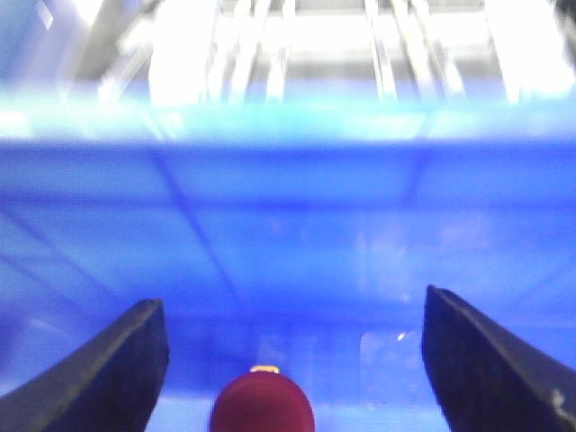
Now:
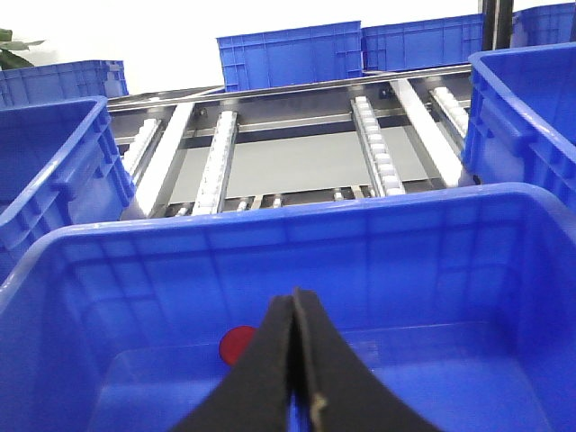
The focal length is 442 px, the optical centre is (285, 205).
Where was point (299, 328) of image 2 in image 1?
on the gripper
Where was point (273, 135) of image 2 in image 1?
out of view
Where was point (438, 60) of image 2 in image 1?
out of view
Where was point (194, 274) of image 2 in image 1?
[149, 238]
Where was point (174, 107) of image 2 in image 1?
out of view
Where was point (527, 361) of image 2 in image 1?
out of view
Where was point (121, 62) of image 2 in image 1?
out of view
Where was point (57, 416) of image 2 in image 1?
out of view
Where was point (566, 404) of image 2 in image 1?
out of view
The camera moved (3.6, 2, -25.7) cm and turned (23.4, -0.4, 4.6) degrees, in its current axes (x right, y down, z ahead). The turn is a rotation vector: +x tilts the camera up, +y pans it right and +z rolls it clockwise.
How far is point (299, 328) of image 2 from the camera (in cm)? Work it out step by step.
Match in image 1: it moves with the camera, so can't triangulate
Estimated depth: about 9.4 cm
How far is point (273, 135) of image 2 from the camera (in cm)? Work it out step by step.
Match in image 1: out of view, so can't triangulate
Estimated depth: about 103.7 cm
